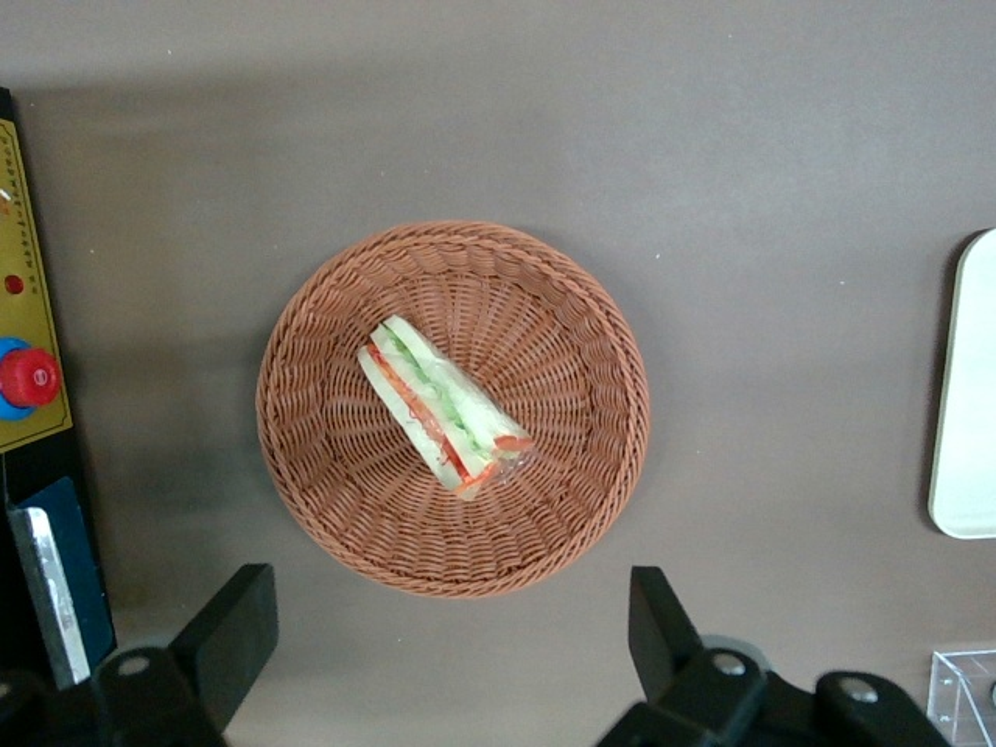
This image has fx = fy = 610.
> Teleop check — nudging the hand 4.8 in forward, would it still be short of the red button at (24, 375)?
Yes
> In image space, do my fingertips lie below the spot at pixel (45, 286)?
Yes.
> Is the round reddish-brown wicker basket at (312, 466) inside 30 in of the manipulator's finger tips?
Yes
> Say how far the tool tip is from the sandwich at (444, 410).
The distance separating the sandwich at (444, 410) from the fingertips is 9.1 in.
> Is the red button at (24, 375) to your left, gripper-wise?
Yes
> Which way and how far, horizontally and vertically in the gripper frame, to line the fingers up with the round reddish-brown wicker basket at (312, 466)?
Aligning the claw with the round reddish-brown wicker basket at (312, 466) in gripper coordinates takes 5.4 in to the left and 2.6 in down.
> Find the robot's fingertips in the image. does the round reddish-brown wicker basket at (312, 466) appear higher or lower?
The round reddish-brown wicker basket at (312, 466) is higher in the image.
